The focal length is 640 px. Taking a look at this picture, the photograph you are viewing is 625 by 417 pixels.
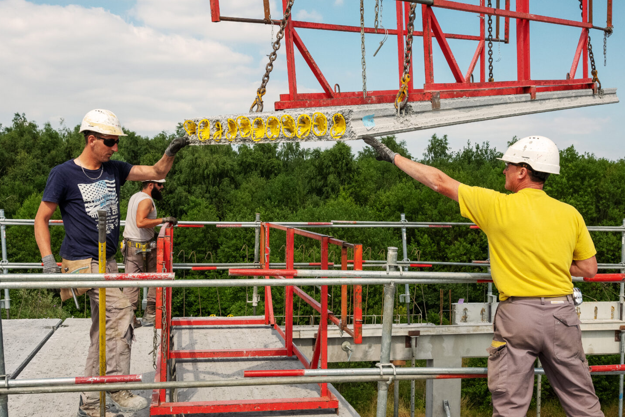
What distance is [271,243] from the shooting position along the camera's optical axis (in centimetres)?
4006

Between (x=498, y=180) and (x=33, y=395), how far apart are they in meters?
48.9

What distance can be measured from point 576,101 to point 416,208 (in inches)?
1527

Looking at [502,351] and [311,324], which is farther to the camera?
[311,324]

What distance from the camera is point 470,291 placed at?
35.6 meters

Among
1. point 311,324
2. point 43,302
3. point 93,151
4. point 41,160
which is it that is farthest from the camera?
point 41,160

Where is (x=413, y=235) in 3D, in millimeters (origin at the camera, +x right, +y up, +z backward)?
(6788, -1805, -42871)

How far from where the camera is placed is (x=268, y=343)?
6.69 meters

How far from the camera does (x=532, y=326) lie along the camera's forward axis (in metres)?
2.93

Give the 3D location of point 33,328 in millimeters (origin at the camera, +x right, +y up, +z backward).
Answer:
(-3296, -1412, -7526)

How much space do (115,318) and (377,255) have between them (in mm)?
33848

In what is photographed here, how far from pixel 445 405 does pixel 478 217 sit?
7147mm

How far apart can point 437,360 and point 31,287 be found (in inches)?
321

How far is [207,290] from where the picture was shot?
29.8 m

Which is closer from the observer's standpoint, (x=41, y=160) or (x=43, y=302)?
(x=43, y=302)

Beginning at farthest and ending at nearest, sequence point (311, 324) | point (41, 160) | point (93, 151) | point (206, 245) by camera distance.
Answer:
point (41, 160) → point (206, 245) → point (311, 324) → point (93, 151)

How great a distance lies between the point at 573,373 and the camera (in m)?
2.98

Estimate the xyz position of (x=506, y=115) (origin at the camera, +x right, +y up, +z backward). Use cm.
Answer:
(191, 91, -625)

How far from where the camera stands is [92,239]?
4394 mm

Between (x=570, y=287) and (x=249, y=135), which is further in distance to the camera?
(x=249, y=135)

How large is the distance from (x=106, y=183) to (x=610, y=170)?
4945cm

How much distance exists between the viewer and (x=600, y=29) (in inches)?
283

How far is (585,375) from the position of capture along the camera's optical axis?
2.99m
